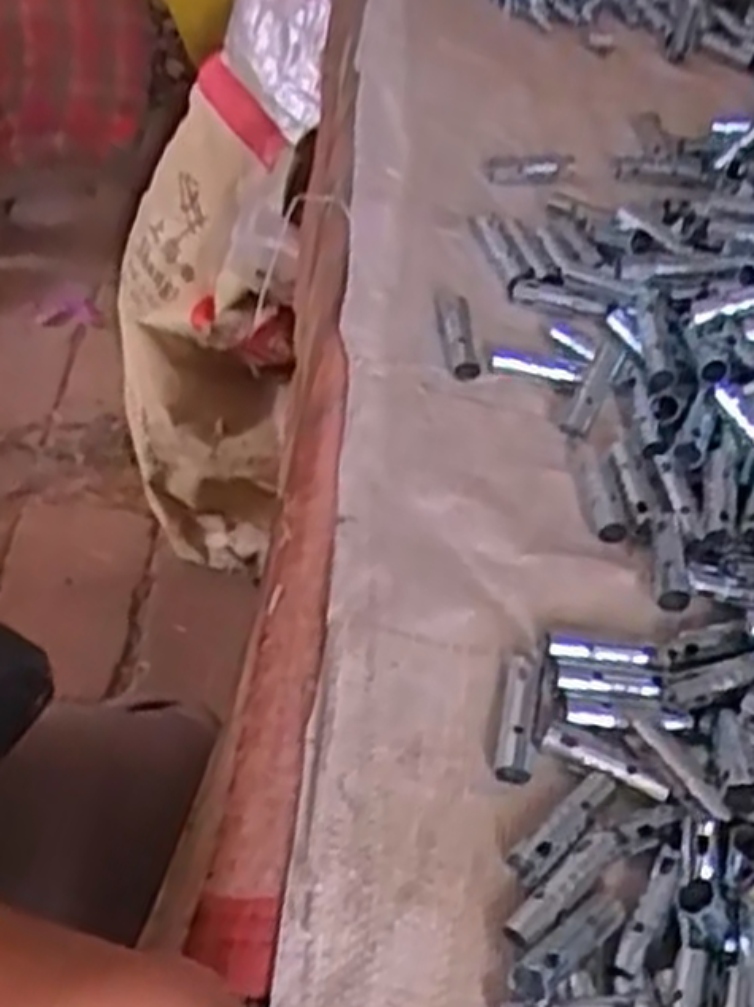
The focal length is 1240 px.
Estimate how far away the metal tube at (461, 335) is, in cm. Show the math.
Endpoints: (447, 291), (467, 381)
Actual size ≈ 3.6 cm
Size in pixels = √((467 - 447)² + (381 - 291)²) = 92 px
Depth = focal length · actual size / size in pixels = 1240 · 3.6 / 92 = 48.5 cm
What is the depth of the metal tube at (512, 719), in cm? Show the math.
Endpoints: (524, 653), (509, 784)
Actual size ≈ 3.9 cm
Size in pixels = √((524 - 509)² + (784 - 653)²) = 132 px
Depth = focal length · actual size / size in pixels = 1240 · 3.9 / 132 = 36.6 cm
